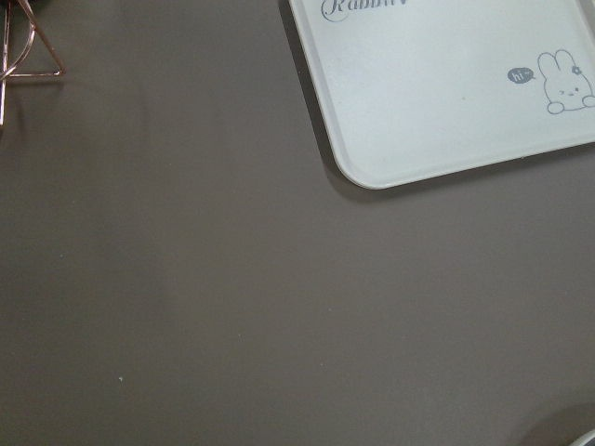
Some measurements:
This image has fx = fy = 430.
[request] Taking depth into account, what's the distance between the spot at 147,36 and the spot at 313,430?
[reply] 33.0 cm
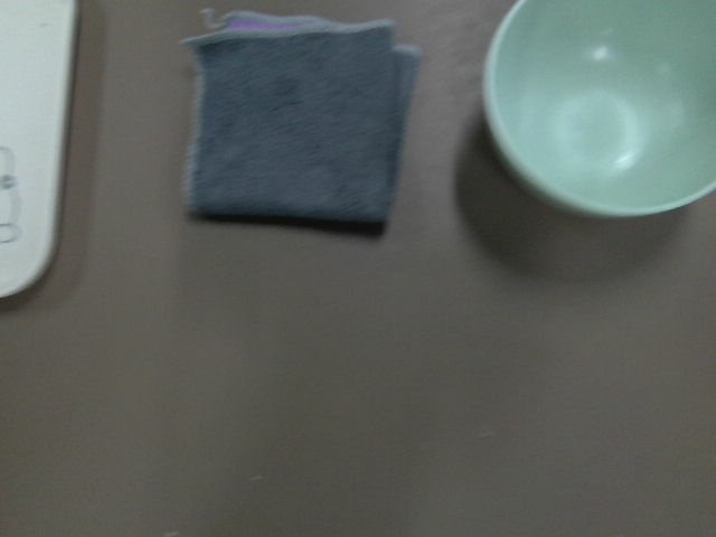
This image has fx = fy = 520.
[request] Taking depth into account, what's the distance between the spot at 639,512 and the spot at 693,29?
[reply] 25.8 cm
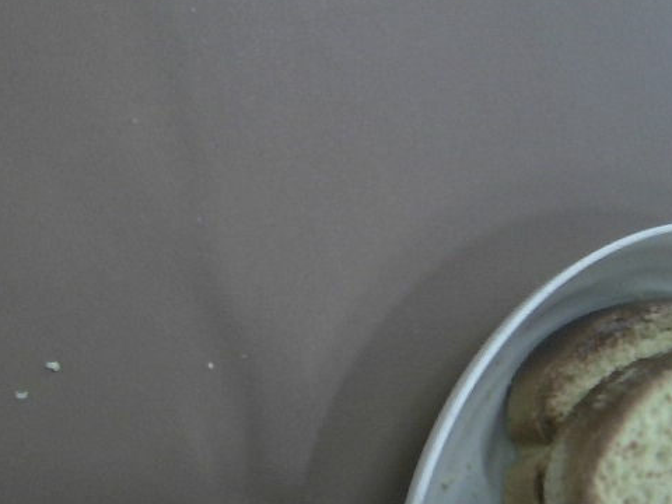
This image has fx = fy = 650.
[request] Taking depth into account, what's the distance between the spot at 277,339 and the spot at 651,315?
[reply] 10.1 cm
